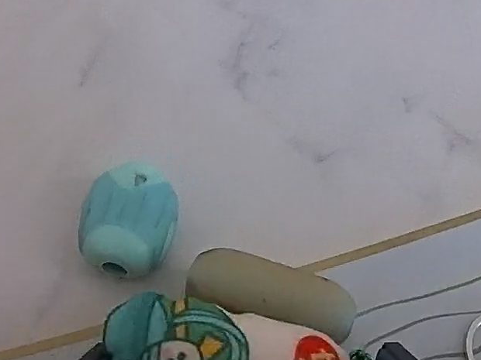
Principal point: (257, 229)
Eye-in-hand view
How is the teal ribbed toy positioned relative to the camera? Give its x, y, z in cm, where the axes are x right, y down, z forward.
-3.9, 0.4, 17.7

